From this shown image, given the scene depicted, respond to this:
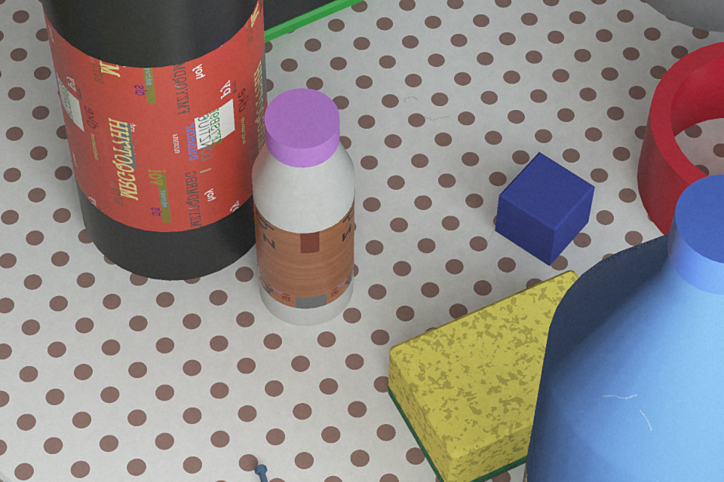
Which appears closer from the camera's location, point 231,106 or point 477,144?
point 231,106

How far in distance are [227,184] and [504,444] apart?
0.529ft

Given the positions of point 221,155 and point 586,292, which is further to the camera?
point 221,155

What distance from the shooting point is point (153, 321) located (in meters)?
0.904

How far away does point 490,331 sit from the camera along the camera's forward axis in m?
0.859

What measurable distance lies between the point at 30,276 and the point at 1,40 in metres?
0.138

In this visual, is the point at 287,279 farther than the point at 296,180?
Yes

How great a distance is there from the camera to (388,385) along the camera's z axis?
881 mm

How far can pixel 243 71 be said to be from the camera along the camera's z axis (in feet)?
2.688

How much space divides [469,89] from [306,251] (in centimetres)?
16.4

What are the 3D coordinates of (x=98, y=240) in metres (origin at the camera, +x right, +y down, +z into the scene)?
(-0.119, 0.000, 0.916)

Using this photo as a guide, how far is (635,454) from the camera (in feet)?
1.979

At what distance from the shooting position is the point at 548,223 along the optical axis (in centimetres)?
89.8

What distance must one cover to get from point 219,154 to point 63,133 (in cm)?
14.0

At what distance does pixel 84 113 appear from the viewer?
0.828 metres

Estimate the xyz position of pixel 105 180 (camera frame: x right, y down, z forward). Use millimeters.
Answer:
(-108, -26, 861)

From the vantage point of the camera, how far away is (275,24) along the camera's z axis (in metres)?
0.987
